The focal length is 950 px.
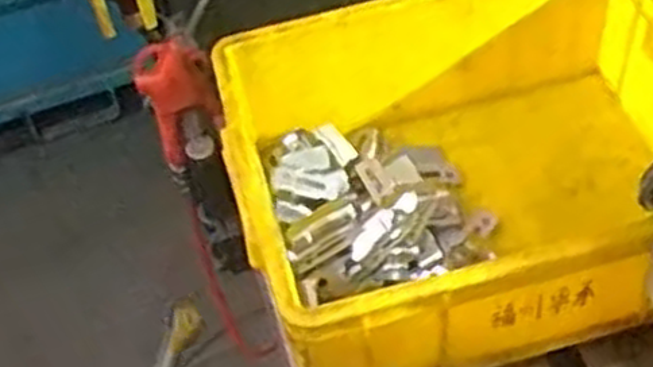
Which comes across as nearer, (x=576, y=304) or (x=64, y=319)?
(x=576, y=304)

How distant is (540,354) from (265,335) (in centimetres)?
127.1

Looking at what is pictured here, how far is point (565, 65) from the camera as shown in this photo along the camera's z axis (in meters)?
0.808

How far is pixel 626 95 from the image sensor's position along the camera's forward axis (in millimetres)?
775

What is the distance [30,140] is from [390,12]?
167.4 centimetres

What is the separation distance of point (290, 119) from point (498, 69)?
18.0 centimetres

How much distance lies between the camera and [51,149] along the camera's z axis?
2.270 m

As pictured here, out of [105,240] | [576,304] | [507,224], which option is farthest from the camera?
[105,240]

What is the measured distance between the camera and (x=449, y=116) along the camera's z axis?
32.03 inches

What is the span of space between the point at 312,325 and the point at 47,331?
147.5 centimetres

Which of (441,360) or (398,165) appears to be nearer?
(441,360)

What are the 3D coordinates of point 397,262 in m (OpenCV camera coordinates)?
(0.050, 0.056, 0.685)

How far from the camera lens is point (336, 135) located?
769 millimetres

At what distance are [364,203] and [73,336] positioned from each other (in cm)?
132.6

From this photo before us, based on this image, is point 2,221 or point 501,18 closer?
point 501,18

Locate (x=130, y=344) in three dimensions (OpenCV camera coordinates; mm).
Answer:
(-393, 322, 1917)

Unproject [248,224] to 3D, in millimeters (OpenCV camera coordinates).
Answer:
(-50, 27, 620)

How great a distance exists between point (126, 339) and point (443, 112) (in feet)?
4.150

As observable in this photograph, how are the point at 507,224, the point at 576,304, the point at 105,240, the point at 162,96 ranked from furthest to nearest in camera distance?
the point at 105,240 → the point at 162,96 → the point at 507,224 → the point at 576,304

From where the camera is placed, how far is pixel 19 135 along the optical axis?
219.8 cm

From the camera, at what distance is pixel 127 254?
6.226ft

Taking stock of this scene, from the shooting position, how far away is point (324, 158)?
76.2cm

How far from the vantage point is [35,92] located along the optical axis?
7.030ft
